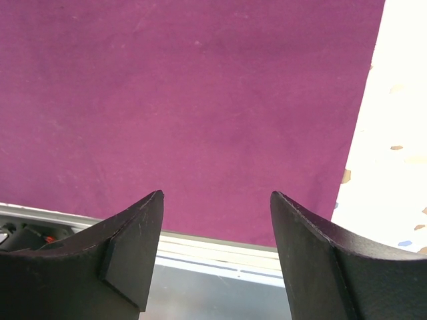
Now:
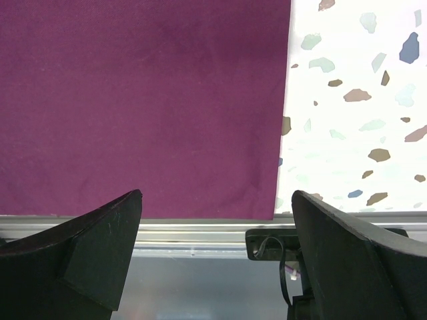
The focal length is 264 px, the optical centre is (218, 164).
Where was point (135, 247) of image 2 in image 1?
[186, 260]
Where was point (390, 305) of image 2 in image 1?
on the gripper
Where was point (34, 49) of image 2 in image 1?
[152, 99]
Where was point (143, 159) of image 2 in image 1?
[215, 188]
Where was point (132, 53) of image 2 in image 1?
[228, 108]
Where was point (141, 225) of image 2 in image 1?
[197, 242]
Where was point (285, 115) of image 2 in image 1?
[347, 167]
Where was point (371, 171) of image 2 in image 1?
[423, 225]
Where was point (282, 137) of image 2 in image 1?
[341, 184]
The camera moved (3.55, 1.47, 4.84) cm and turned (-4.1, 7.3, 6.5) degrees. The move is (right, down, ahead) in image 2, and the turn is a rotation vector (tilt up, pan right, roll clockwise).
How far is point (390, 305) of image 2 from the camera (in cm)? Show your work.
Same point in image 1: it moves with the camera, so can't triangulate
Estimated depth ≈ 6.6 cm
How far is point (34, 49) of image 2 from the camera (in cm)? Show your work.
Same point in image 1: (152, 99)
Lens distortion: small
With the camera's turn undone = (152, 99) rotated by (4.1, -7.3, -6.5) degrees = (105, 86)
Parallax in x = 105 − 34 = 71 px
Pixels from centre = 105 − 218 = -113 px
Depth = (focal length × move right − pixels from centre × move ahead) / parallax = (264 × 3.55 − (-113) × 4.84) / 71 = (937.2 − (-546.92)) / 71 = 1484.12 / 71 = 20.9 cm
